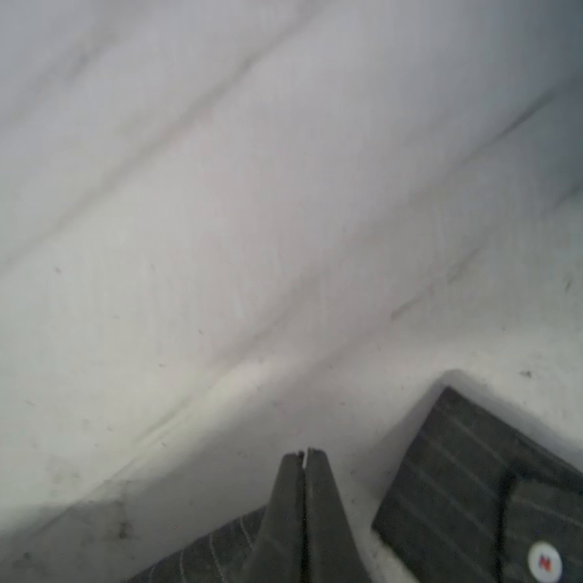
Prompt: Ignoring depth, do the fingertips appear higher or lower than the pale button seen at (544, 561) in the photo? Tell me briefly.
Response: The fingertips are higher in the photo.

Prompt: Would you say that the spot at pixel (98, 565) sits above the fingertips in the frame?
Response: No.

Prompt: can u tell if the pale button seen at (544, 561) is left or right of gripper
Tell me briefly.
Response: To grasp the pale button seen at (544, 561), the jaws have to slide right.

